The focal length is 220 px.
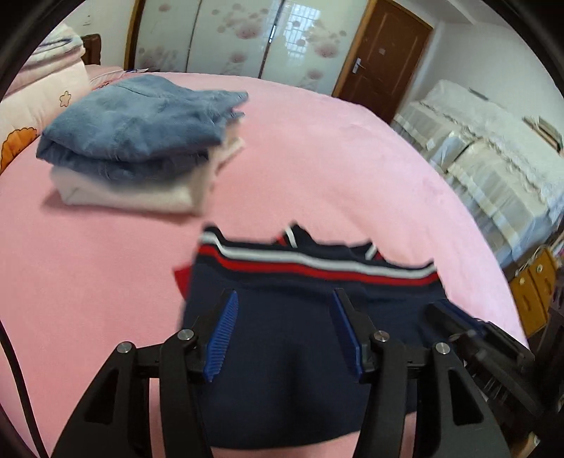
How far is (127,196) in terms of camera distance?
0.19 m

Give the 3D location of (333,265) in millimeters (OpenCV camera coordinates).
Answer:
(53, 26, 215)

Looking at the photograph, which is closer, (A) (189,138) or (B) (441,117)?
(A) (189,138)

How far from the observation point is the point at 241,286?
0.592ft

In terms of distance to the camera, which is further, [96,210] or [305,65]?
[305,65]

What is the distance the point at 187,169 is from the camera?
0.19m

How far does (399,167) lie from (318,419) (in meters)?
0.62

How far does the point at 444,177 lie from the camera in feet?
3.30

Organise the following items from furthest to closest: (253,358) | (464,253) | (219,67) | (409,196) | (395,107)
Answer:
(395,107), (219,67), (409,196), (464,253), (253,358)

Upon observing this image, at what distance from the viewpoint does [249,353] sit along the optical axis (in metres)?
0.15

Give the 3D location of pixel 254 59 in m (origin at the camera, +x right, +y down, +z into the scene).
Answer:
(-0.226, -1.528, 1.355)

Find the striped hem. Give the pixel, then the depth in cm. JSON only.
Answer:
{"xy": [317, 265], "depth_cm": 20.8}

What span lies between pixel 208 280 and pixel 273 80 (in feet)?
6.45

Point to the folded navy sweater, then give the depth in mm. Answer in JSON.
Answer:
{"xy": [293, 352], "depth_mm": 154}

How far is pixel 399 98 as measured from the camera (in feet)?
6.79

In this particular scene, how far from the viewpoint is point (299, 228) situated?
0.24 metres

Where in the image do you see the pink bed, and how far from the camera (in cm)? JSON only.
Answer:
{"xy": [317, 155], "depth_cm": 41.9}

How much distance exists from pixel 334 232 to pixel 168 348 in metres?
0.24

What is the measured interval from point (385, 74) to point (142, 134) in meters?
2.91

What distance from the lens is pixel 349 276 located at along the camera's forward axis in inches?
8.30
